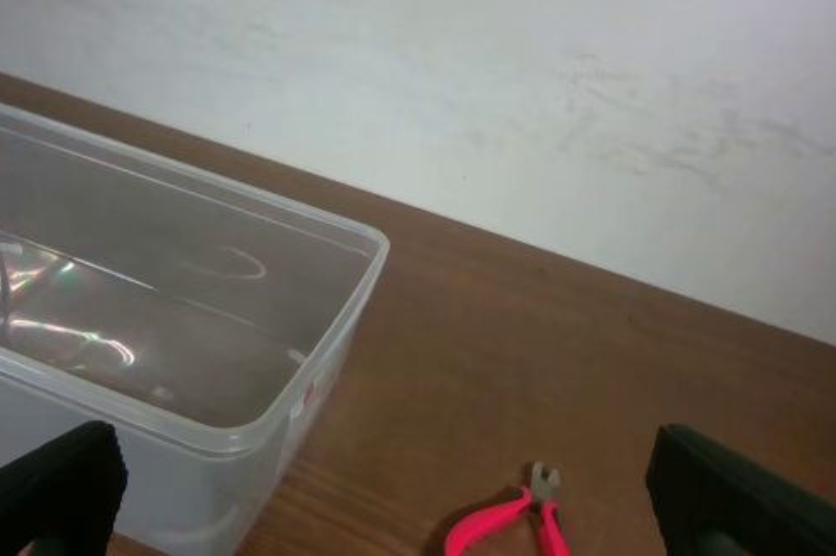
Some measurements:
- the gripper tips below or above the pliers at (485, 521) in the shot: above
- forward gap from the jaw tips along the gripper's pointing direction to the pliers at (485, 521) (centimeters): 13
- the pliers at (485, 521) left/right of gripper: right
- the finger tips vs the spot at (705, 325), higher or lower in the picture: lower
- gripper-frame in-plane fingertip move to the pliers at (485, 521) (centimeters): right 5 and down 18
